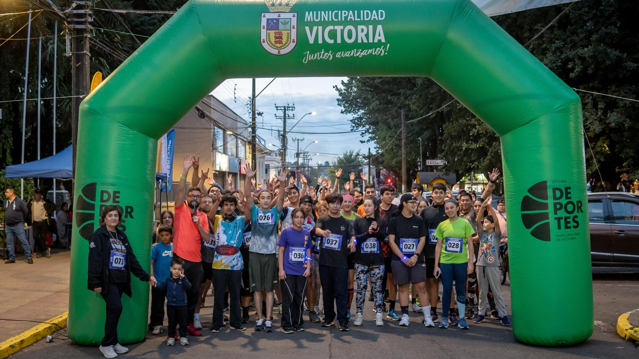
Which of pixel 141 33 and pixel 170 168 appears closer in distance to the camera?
pixel 170 168

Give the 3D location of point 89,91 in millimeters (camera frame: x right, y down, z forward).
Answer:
(-4720, -1816, 10805)

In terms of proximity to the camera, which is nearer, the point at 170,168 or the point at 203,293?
the point at 203,293

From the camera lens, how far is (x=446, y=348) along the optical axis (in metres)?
6.12

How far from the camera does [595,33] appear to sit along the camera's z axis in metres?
15.5

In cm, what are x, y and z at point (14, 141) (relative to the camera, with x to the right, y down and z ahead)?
(-1235, -155, 2133)

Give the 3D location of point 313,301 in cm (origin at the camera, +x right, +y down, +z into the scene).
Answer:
(-8, 180, 777)

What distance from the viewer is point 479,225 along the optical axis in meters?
7.75

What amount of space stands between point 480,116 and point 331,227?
8.09 ft

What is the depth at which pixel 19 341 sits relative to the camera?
6.09 meters

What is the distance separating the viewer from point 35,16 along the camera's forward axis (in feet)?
59.6

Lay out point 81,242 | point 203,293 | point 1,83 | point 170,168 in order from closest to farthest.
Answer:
point 81,242, point 203,293, point 170,168, point 1,83

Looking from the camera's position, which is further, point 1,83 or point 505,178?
point 1,83

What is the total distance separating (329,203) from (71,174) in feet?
30.4

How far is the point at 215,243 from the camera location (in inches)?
293

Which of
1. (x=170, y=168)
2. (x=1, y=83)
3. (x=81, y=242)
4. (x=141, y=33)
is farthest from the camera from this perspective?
(x=141, y=33)

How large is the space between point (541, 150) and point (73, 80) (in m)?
8.62

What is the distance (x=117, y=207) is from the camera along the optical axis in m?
6.23

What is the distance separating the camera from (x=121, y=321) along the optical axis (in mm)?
6238

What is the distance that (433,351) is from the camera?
19.7 feet

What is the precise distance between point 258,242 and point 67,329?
8.45 feet

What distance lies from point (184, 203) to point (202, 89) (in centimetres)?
153

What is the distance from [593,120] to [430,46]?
1109cm
